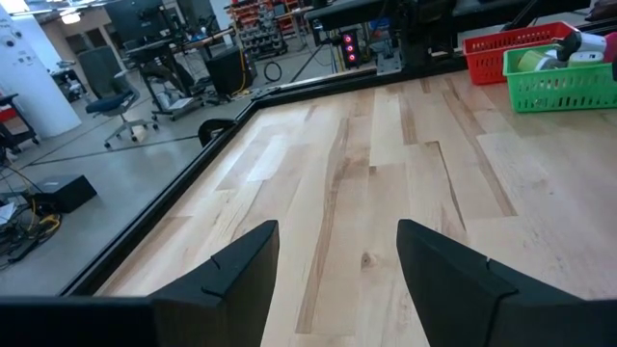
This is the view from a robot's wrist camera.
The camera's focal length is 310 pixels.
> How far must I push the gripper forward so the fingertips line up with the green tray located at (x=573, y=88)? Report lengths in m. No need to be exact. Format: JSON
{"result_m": 0.28}
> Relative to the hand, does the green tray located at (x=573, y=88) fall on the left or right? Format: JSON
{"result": "right"}
